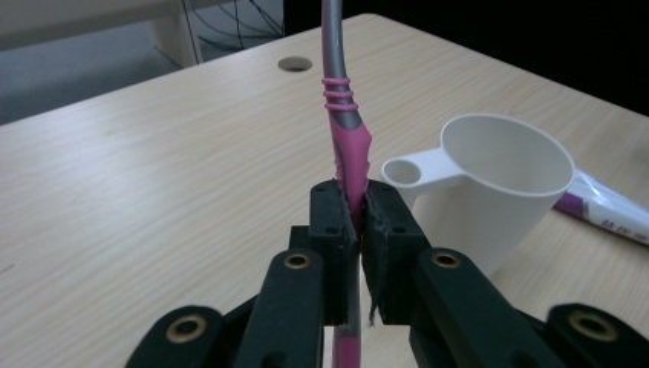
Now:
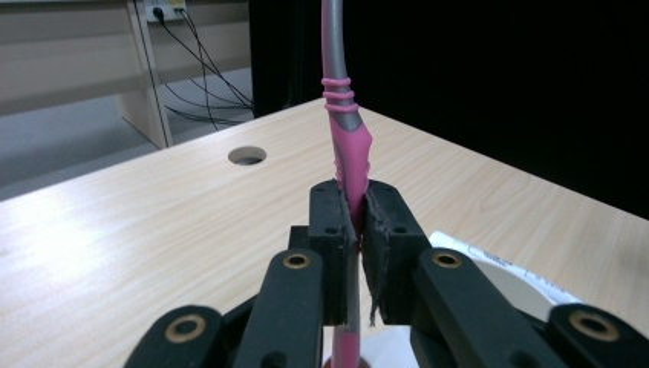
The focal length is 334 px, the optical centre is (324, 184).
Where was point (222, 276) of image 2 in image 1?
[286, 152]
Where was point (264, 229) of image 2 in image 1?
[316, 121]
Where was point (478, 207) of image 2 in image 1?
[508, 111]
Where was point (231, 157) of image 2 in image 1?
[281, 65]
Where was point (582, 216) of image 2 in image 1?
[608, 122]
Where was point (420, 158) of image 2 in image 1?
[456, 69]
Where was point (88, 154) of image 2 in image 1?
[127, 82]
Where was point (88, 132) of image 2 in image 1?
[124, 61]
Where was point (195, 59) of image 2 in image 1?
out of view
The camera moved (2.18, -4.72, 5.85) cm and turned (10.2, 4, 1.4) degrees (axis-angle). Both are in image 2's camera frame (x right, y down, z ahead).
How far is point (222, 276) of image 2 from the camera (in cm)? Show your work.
Same point in image 1: (286, 152)
Lens distortion: small
Without the rotation = (286, 152) rotated by (-10.2, -4, -1.4) degrees = (262, 213)
Disparity in y = 213 - 276 = -63 px
Pixels from centre = 213 - 184 = 29 px
Depth = (focal length · move down - pixels from centre · move ahead) / disparity = (334 · (-4.72) - 29 · 5.85) / (-63) = (-1576.48 - 169.65) / (-63) = -1746.13 / (-63) = 27.7 cm
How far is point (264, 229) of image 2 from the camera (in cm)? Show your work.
Same point in image 1: (316, 121)
Lens distortion: small
Without the rotation = (316, 121) rotated by (-10.2, -4, -1.4) degrees = (292, 182)
Disparity in y = 182 - 229 = -47 px
Pixels from centre = 182 - 184 = -2 px
Depth = (focal length · move down - pixels from centre · move ahead) / disparity = (334 · (-4.72) - (-2) · 5.85) / (-47) = (-1576.48 - (-11.7)) / (-47) = -1564.78 / (-47) = 33.3 cm
